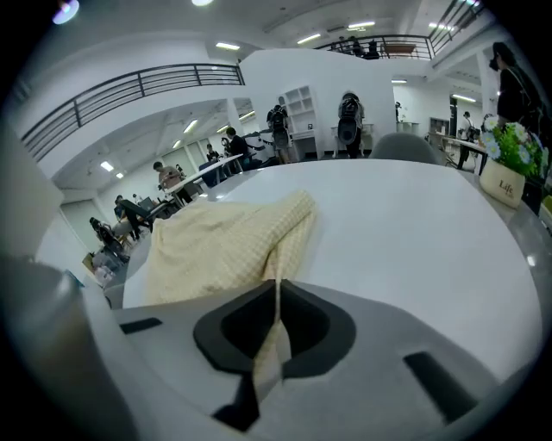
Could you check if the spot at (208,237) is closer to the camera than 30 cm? yes
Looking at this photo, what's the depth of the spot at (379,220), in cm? I'd estimate 15 cm.
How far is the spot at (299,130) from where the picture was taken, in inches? The spot at (299,130) sits about 134 in away.
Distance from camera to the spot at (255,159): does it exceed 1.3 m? yes
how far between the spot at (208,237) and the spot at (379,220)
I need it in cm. roughly 26 cm
